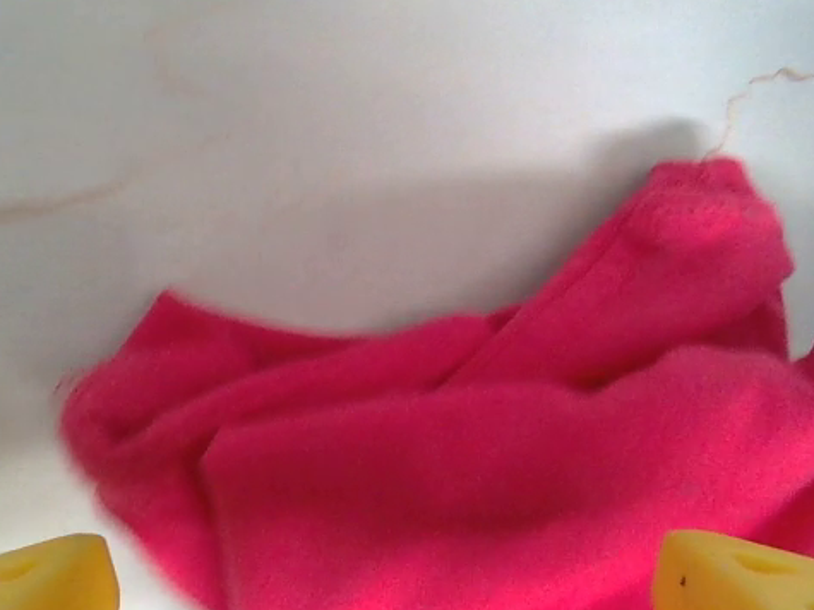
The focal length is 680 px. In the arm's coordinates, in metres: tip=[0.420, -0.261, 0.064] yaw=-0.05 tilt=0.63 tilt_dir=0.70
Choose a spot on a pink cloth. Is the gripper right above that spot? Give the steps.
Pink cloth: pixel (415, 521)
Spot straight below the gripper: (329, 526)
Error right in the image ~ 0.015 m
Error up in the image ~ 0.000 m
Image right, in the arm's axes = (cos(yaw), sin(yaw)) = (cos(-0.05), sin(-0.05)) = (0.999, -0.050)
Image up, in the arm's axes = (-sin(yaw), cos(yaw)) = (0.050, 0.999)
Move = error right * image right + error up * image up = 0.015 * (0.999, -0.050) + 0.000 * (0.050, 0.999) = (0.015, -0.001) m
Target = tip + move = (0.420, -0.261) + (0.015, -0.001) = (0.435, -0.262) m
Length of the move = sqrt(0.015**2 + (-0.001)**2) = 0.015 m
Lined up (within 0.02 m)? 0.015 < 0.02, so yes
